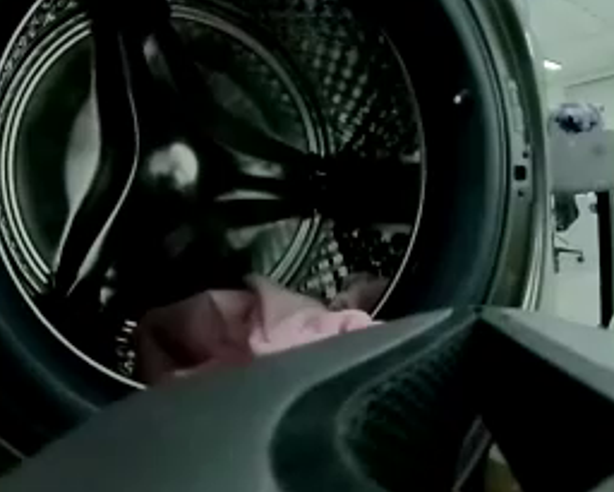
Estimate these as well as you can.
Seen from the camera, the point at (608, 63) lies further off than the point at (253, 157) by about 2.930 meters.
The point at (545, 198) appears at a camera distance of 0.308 meters.
The image puts the point at (272, 118) at a depth of 0.646 meters.
The camera is separated from the point at (516, 238) by 0.300 meters.
Measured in 3D, the distance from the point at (516, 238) to the point at (536, 219) is 0.036 meters.
